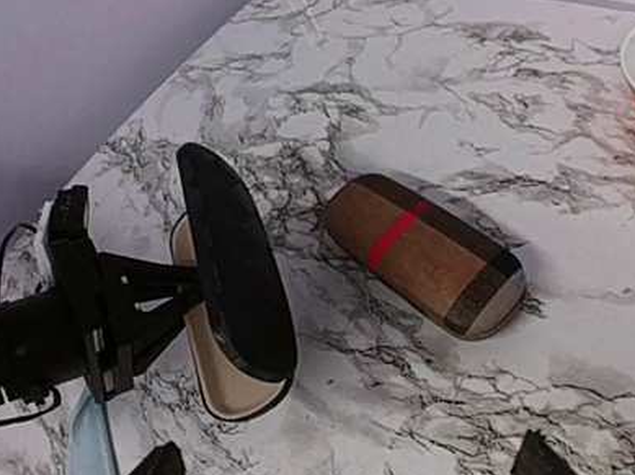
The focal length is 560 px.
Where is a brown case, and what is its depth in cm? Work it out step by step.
Location: (425, 255)
Edges: (398, 292), (452, 215)
Apparent size = √((452 − 398)² + (292 − 215)²) = 94 px
True size ≈ 6.1 cm
Distance from the camera = focal length × true size ÷ apparent size = 560 × 6.1 ÷ 94 = 36.3 cm
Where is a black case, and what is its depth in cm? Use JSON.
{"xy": [234, 268], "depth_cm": 27.9}
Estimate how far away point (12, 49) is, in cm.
58.1
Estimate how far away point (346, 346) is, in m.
0.37
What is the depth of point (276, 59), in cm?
62.9
